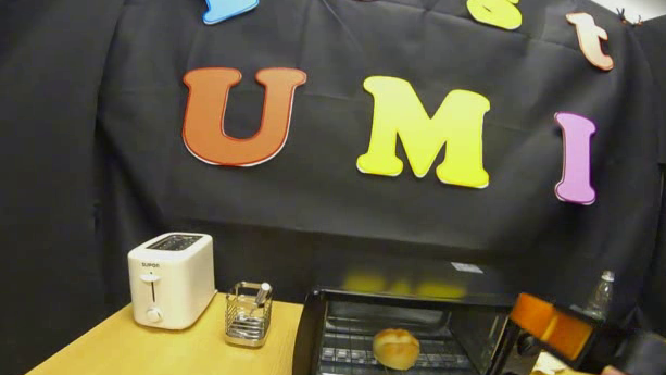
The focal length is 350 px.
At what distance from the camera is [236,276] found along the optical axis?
0.795 metres

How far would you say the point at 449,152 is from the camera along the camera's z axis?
33.46 inches

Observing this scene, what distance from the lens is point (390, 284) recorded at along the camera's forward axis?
42.4 cm

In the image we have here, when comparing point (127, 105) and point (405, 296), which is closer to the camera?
point (405, 296)

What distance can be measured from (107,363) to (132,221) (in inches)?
20.73

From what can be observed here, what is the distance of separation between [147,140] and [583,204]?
120.3cm

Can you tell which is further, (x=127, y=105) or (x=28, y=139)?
(x=127, y=105)

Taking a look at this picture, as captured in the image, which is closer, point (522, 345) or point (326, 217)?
point (522, 345)

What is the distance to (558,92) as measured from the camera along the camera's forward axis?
842 millimetres

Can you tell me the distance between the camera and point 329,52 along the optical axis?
87.2 cm

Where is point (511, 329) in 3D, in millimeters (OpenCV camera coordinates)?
(244, 200, 382)

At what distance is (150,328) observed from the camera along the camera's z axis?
1.697 ft

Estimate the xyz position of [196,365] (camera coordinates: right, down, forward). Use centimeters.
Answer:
(-21.0, 30.1, 43.3)

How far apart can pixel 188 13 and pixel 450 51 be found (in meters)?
0.751

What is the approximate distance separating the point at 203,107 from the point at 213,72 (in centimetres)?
11.6

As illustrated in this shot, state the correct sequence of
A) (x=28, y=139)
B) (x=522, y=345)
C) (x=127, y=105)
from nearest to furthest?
(x=522, y=345) → (x=28, y=139) → (x=127, y=105)

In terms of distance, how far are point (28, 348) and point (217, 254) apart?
1.934 feet

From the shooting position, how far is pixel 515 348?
0.368 m

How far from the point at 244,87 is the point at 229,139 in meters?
0.164

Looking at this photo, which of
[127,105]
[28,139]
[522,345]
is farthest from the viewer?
[127,105]

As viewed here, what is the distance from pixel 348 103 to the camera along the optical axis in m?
0.860

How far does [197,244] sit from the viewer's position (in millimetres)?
620

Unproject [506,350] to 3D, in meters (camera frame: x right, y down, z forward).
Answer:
(0.242, 0.233, 0.377)
